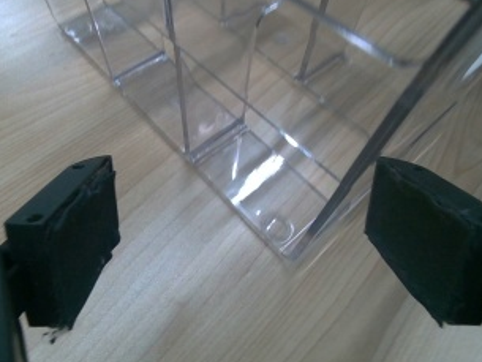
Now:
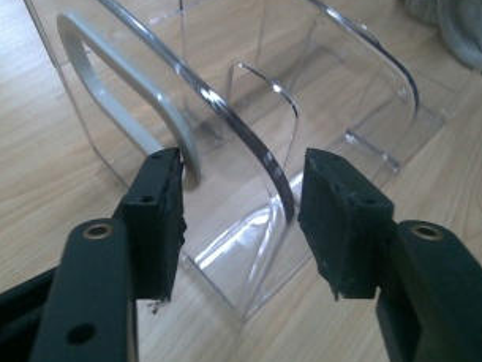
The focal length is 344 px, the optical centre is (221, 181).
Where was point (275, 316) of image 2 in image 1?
[244, 254]
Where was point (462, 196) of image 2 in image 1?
[454, 129]
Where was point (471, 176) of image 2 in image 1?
[465, 109]
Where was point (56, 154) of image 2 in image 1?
[7, 92]
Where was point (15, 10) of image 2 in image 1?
out of view
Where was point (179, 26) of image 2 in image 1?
out of view
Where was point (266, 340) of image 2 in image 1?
[232, 279]
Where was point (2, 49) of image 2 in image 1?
out of view
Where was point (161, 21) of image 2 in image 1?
out of view
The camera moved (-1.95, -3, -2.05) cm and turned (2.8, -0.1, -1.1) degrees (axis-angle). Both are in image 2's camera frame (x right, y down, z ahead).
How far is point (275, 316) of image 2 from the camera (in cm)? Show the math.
Same point in image 1: (244, 254)
Lens distortion: small
Without the rotation = (244, 254) rotated by (-2.8, 0.1, 1.1) degrees = (243, 272)
Disparity in y = 272 − 316 = -44 px
Pixels from centre = 272 − 181 = 91 px
Depth = (focal length × move down − pixels from centre × move ahead) ÷ disparity = (344 × (-3) − 91 × (-2.05)) ÷ (-44) = (-1032 − (-186.55)) ÷ (-44) = -845.45 ÷ (-44) = 19.2 cm
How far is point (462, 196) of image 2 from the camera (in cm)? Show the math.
Same point in image 1: (454, 129)
Lens distortion: small
Without the rotation = (454, 129) rotated by (-2.8, 0.1, 1.1) degrees = (454, 150)
Disparity in y = 150 − 196 = -46 px
Pixels from centre = 150 − 181 = -31 px
Depth = (focal length × move down − pixels from centre × move ahead) ÷ disparity = (344 × (-3) − (-31) × (-2.05)) ÷ (-46) = (-1032 − 63.55) ÷ (-46) = -1095.55 ÷ (-46) = 23.8 cm
